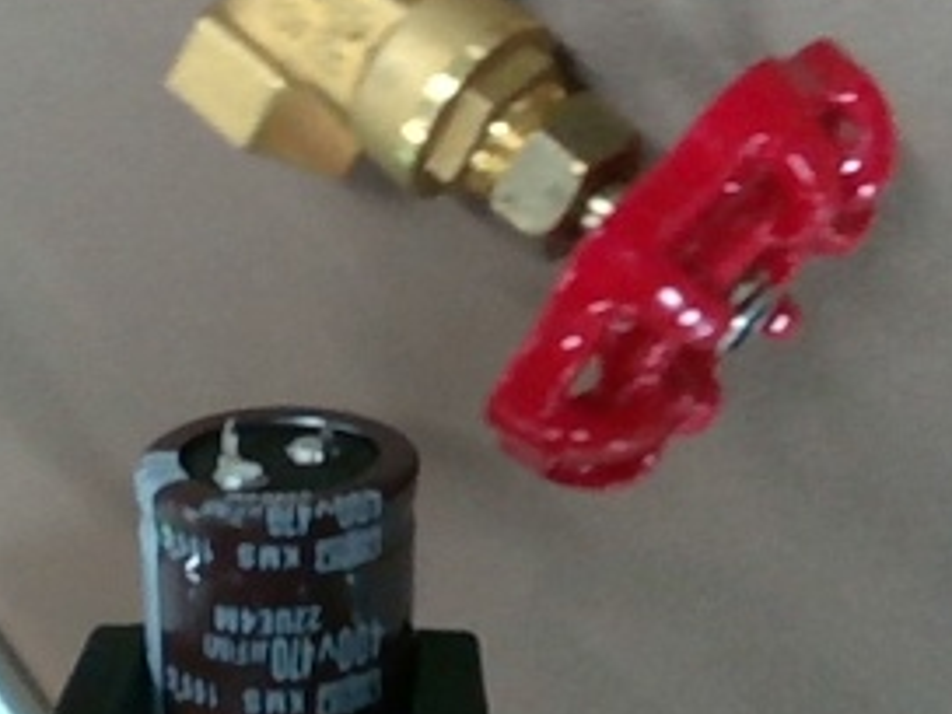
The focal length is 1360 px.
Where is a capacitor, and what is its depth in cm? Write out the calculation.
Pixel: (274, 652)
Endpoints: (148, 656), (407, 656)
Size in the image = 407 - 148 = 259 px
Real size: about 2.8 cm
Distance from the camera = focal length * real size / size in the image = 1360 * 2.8 / 259 = 14.7 cm
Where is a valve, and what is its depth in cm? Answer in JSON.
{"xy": [526, 194], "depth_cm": 13.9}
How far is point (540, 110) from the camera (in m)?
0.142
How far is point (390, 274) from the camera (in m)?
0.176
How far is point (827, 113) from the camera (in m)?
0.130
